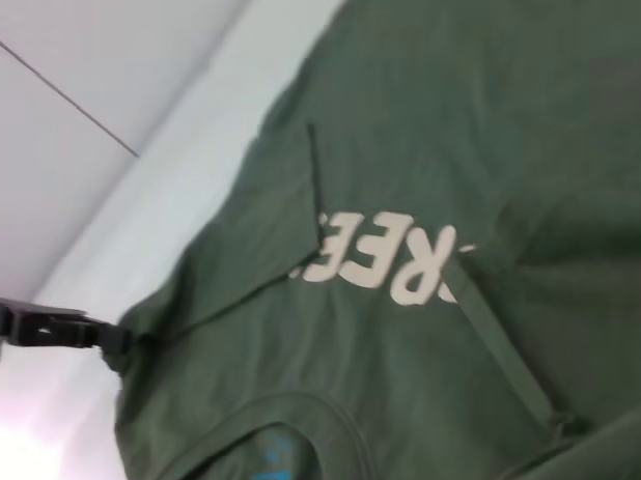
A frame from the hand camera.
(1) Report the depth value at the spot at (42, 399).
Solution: About 62.0 centimeters from the camera.
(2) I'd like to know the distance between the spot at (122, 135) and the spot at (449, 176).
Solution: Approximately 62.1 centimeters.
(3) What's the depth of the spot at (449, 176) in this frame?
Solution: The spot at (449, 176) sits about 39.2 centimeters away.
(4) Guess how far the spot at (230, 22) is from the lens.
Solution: Its depth is about 97.0 centimeters.
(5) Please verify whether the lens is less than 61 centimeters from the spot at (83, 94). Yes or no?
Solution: No
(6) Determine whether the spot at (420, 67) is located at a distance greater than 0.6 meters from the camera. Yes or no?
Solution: No
